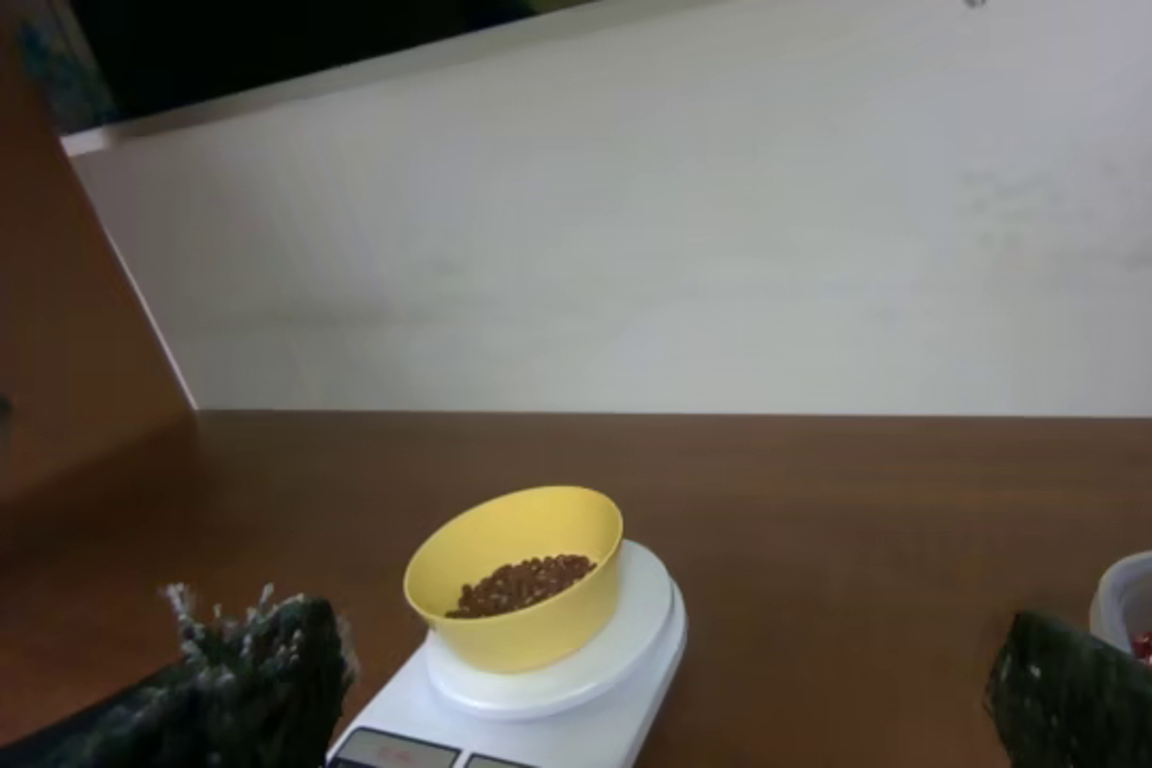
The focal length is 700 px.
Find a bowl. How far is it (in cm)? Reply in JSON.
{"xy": [542, 521], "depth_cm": 43.0}
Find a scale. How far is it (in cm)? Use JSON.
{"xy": [562, 715], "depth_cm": 34.0}
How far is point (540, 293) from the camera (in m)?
0.72
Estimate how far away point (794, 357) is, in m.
0.65
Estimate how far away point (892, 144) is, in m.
0.55
